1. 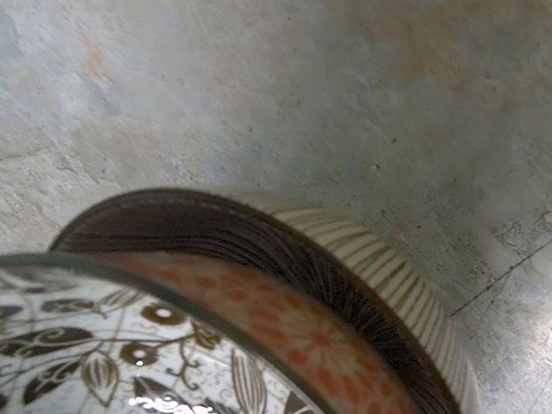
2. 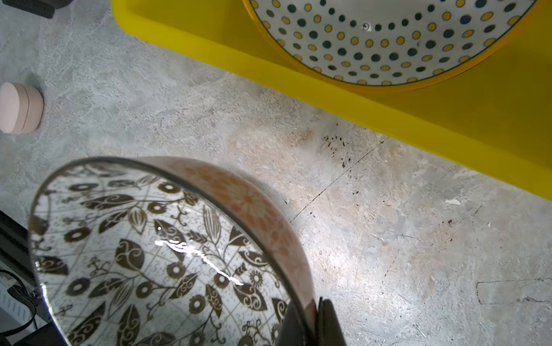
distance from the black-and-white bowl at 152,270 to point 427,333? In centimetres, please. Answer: 23.2 cm
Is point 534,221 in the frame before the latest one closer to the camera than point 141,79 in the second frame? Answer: yes
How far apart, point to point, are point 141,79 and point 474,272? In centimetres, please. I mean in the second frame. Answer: 37.3 cm
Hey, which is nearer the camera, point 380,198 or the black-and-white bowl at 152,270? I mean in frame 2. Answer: the black-and-white bowl at 152,270
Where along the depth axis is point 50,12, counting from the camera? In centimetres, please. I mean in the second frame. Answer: 33.4 cm
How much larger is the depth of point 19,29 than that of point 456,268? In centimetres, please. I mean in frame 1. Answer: 6.4 cm
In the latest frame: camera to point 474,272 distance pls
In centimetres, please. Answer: 20.1 cm
